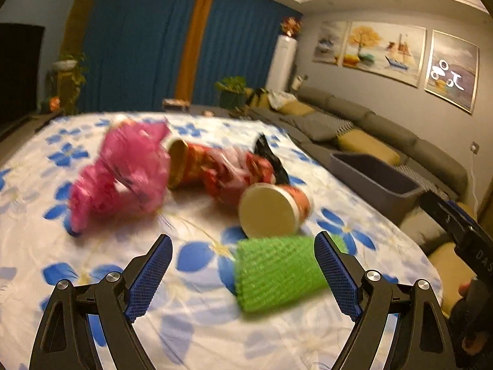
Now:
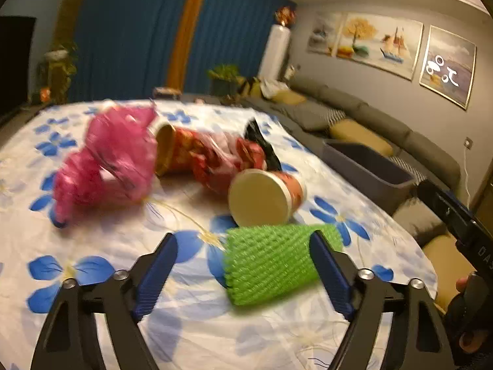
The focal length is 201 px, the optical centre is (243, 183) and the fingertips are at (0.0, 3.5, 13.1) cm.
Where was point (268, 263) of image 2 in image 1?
[276, 272]
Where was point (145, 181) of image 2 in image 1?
[159, 194]
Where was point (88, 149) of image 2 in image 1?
[103, 162]
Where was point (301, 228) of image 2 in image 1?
[308, 239]
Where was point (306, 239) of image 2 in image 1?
[312, 250]
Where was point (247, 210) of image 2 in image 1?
[256, 223]
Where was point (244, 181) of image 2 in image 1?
[253, 195]
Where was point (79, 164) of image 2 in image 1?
[95, 177]
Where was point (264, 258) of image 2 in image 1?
[272, 267]
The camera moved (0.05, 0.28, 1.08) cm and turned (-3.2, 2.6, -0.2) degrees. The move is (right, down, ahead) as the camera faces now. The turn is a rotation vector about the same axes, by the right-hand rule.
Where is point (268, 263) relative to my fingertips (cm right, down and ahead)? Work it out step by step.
In image 1: (276, 272)
Lens distortion: small
Without the rotation = (276, 272) rotated by (3.2, -2.6, 0.2) degrees = (266, 258)
Parallax in y = 258 − 263 = -5 px, too small to triangulate
Depth by eye ≈ 14.6 cm
Right of the camera ≈ 1.9 cm
Down from the camera ≈ 6.2 cm
Offset = (right, down, depth) − fingertips = (1.9, 6.2, 14.6) − (0.0, 3.5, 13.1) = (1.9, 2.7, 1.5) cm
Would closing now pinch that exact spot? no
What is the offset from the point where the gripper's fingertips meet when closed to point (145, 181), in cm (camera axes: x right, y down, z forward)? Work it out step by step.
In image 1: (159, 194)
Lens distortion: small
Without the rotation = (159, 194) rotated by (3.2, -2.6, 0.2) degrees = (148, 183)
Parallax in x = 148 − 145 = 3 px, too small to triangulate
Depth by eye ≈ 19.9 cm
Right of the camera ≈ -10.5 cm
Down from the camera ≈ -0.2 cm
Offset = (right, down, depth) − fingertips = (-10.5, -0.2, 19.9) − (0.0, 3.5, 13.1) = (-10.5, -3.7, 6.8) cm
Would closing now pinch that exact spot? no
